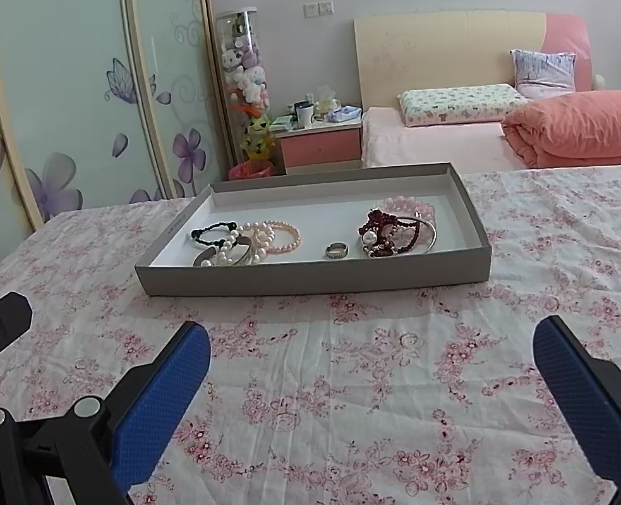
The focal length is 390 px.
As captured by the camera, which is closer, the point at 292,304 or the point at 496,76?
the point at 292,304

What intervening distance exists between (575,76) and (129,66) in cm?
243.6

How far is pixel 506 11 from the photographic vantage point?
1.779 meters

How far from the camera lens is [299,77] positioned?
7.227 feet

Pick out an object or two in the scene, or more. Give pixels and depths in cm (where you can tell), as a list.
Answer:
- shallow grey tray (309, 279): 32.2 cm
- ring (337, 250)

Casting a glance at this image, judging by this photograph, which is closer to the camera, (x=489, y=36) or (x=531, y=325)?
(x=531, y=325)

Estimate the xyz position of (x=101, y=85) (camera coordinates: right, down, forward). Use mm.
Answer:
(-833, -602, 1245)

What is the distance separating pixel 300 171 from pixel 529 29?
1.625 meters

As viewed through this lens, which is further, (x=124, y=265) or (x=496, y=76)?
(x=496, y=76)

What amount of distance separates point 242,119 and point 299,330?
211.2 cm

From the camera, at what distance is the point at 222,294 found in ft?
1.146

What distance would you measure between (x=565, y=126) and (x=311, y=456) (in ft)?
4.021

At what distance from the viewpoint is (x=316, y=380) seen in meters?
0.254

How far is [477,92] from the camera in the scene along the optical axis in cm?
181.8

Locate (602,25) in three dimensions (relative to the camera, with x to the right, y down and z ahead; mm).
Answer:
(1855, -1453, 1670)

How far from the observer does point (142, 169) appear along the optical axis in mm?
1553

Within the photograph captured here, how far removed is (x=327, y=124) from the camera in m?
2.021

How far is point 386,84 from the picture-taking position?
207.7 cm
